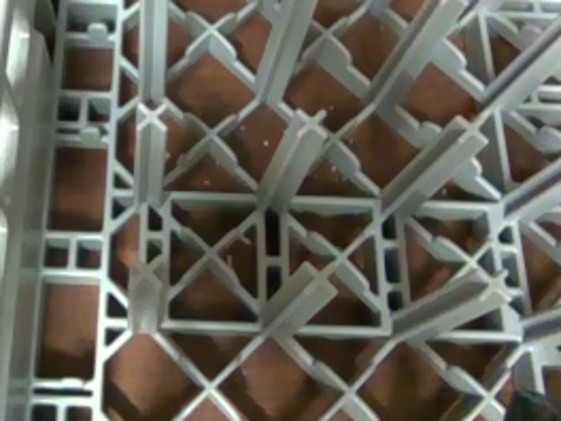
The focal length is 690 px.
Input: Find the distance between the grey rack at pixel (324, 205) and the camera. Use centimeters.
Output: 30 centimeters
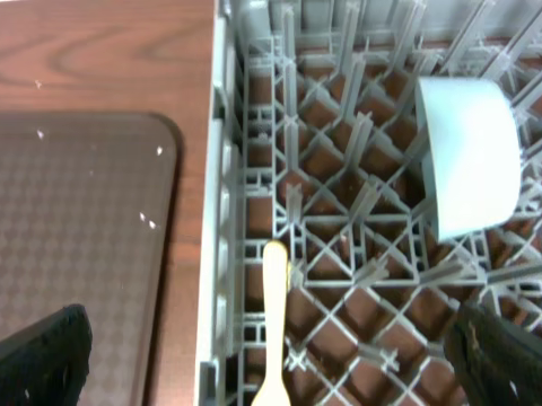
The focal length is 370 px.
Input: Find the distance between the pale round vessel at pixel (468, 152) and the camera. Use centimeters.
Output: 22 centimeters
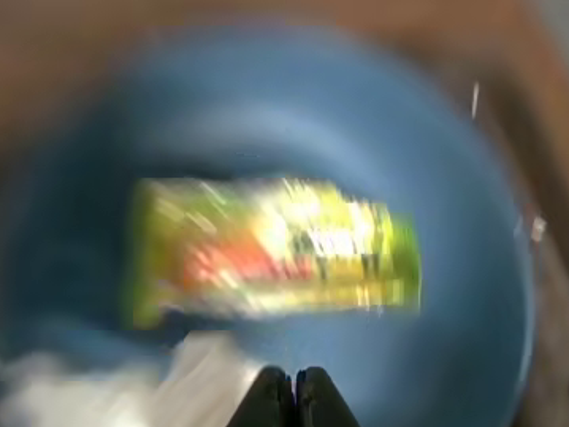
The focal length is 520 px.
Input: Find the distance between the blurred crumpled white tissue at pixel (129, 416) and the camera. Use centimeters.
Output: 21 centimeters
